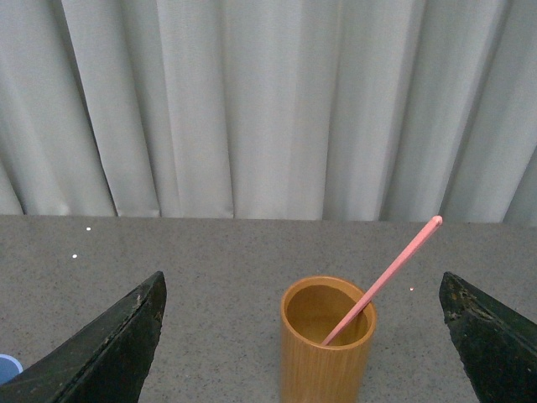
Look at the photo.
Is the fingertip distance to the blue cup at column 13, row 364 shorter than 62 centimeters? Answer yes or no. yes
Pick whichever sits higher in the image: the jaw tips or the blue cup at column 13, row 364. the jaw tips
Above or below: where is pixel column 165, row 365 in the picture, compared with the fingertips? below
